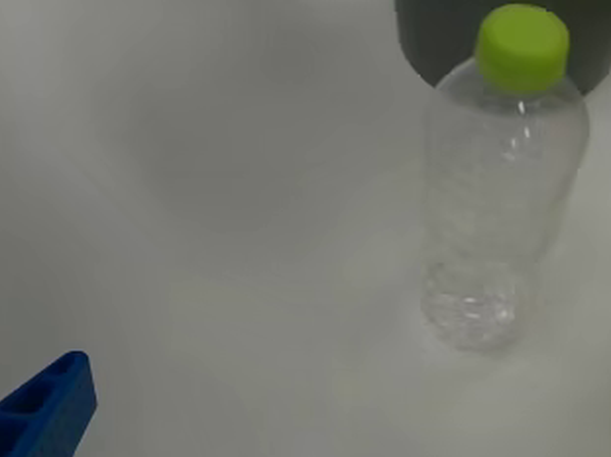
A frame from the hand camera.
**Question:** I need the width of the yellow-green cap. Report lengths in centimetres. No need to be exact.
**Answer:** 3 centimeters

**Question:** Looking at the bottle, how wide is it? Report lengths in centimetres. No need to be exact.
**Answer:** 6 centimeters

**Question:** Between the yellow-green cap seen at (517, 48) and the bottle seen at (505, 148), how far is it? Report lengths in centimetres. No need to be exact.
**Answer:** 4 centimeters

